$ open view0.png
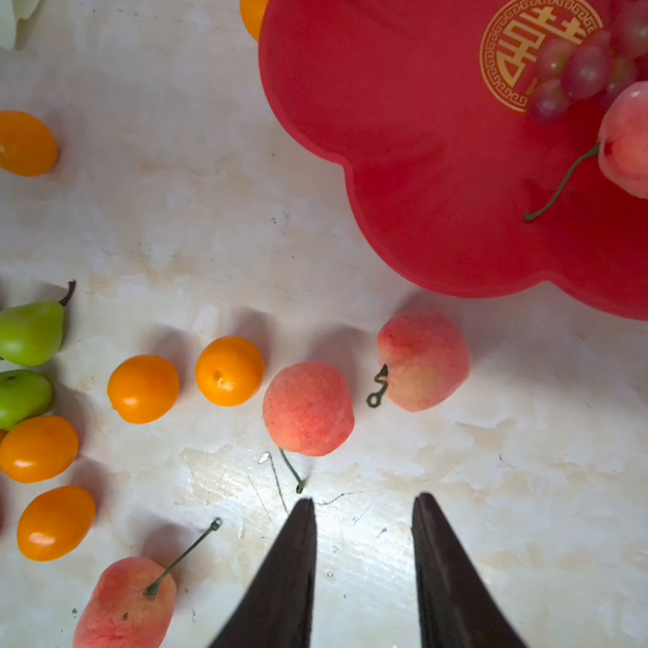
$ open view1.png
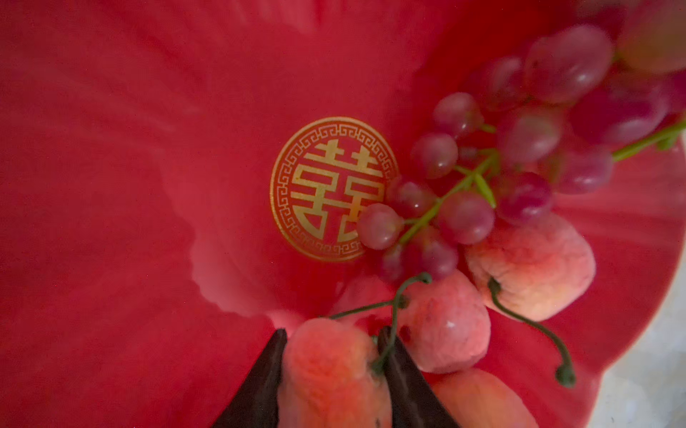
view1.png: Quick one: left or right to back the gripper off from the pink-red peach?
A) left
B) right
A
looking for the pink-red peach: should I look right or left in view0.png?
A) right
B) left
A
